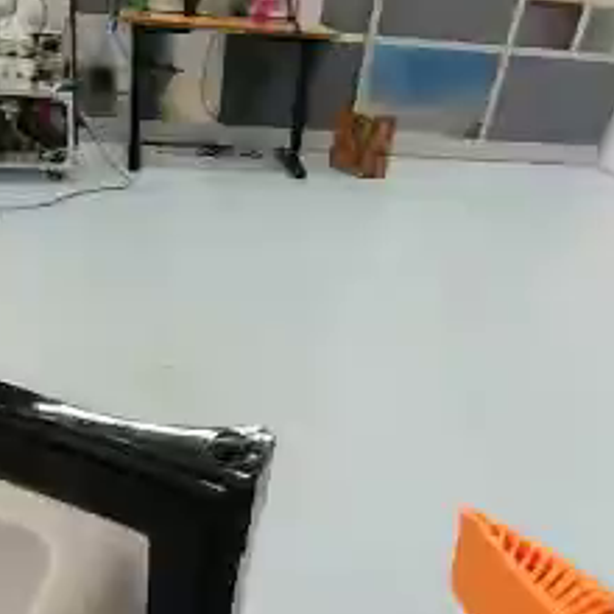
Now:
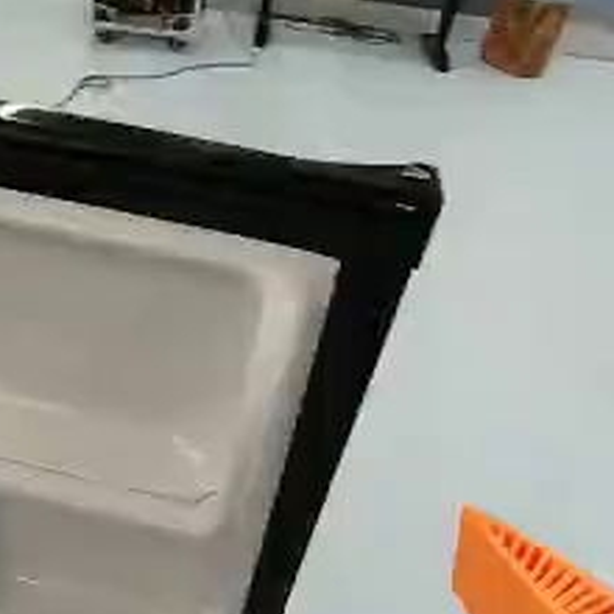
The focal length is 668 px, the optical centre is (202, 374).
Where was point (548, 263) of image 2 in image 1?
[418, 336]
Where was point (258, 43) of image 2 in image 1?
[131, 167]
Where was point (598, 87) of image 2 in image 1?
[430, 182]
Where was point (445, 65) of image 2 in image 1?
[300, 173]
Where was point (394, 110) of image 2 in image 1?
[261, 218]
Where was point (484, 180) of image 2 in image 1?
[351, 269]
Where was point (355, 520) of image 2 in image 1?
[286, 598]
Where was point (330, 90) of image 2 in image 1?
[203, 204]
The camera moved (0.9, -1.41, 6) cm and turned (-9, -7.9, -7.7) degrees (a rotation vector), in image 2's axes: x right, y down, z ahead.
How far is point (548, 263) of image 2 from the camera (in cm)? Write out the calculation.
Same point in image 1: (418, 336)
Lens distortion: small
Corrected for the turn = (418, 336) rotated by (9, 7.9, 7.7) degrees = (541, 262)
Shift in x = 541 − 548 = -7 px, too small to triangulate
Depth ≈ 198.5 cm
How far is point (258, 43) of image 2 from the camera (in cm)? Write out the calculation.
Same point in image 1: (131, 167)
Lens distortion: small
Corrected for the turn = (131, 167) rotated by (9, 7.9, 7.7) degrees = (259, 44)
Shift in x = 259 − 258 = 1 px, too small to triangulate
Depth ≈ 328.2 cm
